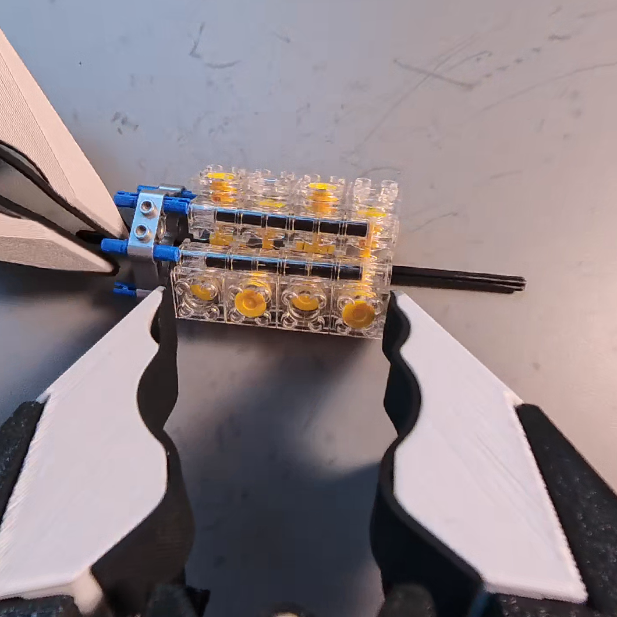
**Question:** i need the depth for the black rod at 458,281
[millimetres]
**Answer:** That's 160 millimetres.

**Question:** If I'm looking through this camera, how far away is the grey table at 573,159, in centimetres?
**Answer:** It's about 17.0 centimetres away.

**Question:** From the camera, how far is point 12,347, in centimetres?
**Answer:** Its depth is about 16.3 centimetres.

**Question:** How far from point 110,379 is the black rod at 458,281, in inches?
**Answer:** 4.5 inches or so.

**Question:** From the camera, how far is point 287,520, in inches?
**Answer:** It's 5.6 inches away.

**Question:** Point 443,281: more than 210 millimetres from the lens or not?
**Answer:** no

